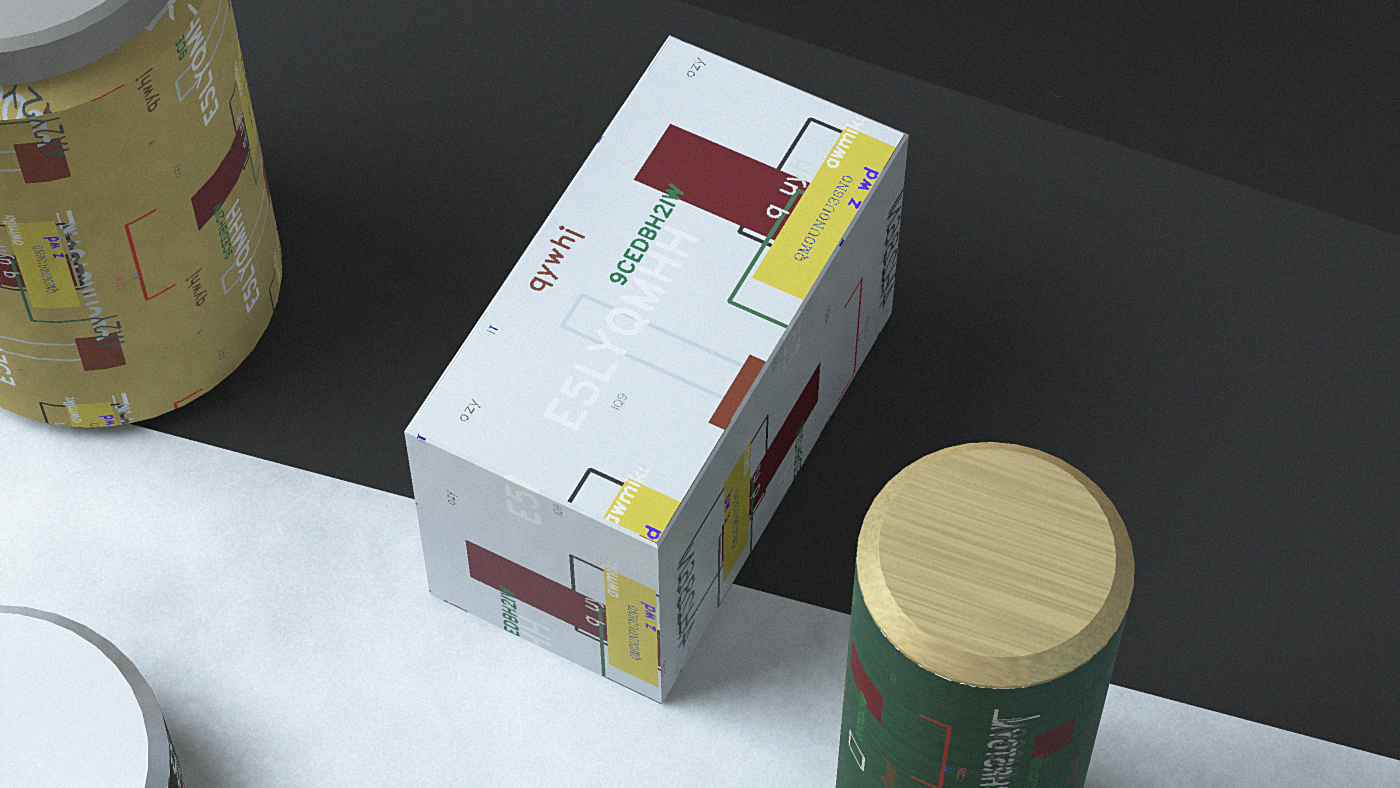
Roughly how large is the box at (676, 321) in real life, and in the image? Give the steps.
Physical size: about 14.3 cm
Opposite edges: (498, 626), (811, 94)
Apparent size = sqrt((811 - 498)^2 + (626 - 94)^2) = 617 px
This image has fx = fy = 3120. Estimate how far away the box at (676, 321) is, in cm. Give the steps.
Depth = focal length * physical size / apparent size = 3120 * 14.3 / 617 = 72.3 cm
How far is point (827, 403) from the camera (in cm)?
75.3
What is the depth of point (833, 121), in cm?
71.6
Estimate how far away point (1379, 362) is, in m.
0.77
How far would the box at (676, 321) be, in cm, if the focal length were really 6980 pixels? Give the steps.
Depth = focal length * physical size / apparent size = 6980 * 14.3 / 617 = 161.8 cm
